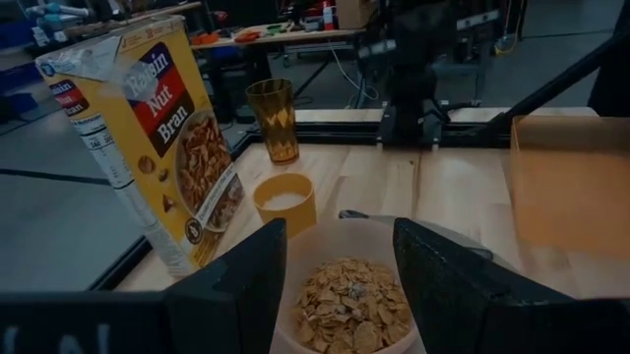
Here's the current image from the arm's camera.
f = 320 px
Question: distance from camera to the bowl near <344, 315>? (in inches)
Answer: 12.6

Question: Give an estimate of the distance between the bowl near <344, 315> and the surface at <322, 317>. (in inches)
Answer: 0.9

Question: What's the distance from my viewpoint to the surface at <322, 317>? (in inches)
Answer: 12.7

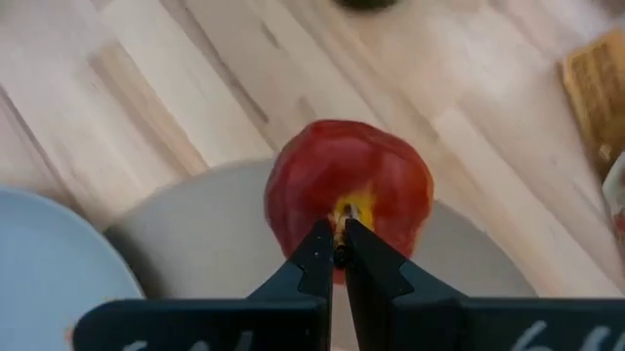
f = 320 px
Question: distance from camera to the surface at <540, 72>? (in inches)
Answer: 8.5

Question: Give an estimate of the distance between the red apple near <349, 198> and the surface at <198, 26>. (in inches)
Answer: 7.5

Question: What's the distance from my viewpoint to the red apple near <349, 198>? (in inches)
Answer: 4.9

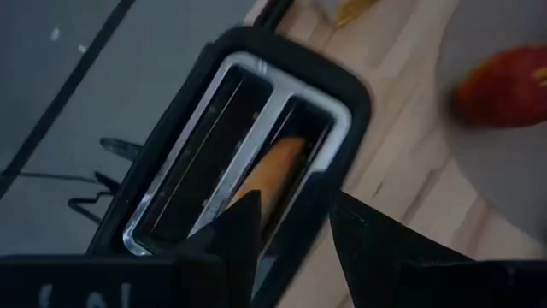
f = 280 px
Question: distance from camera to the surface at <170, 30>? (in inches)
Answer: 47.9

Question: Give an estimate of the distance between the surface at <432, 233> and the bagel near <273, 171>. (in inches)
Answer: 8.9

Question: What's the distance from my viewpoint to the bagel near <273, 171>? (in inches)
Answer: 6.4

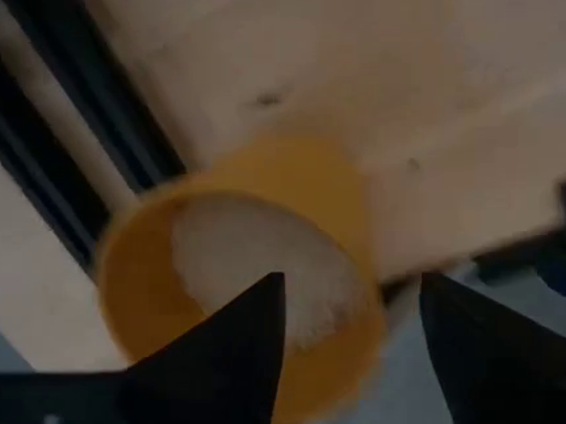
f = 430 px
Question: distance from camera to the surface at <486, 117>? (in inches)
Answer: 7.1

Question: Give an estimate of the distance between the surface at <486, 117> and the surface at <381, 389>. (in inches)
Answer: 6.8

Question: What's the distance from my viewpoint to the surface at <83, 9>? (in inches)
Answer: 7.7

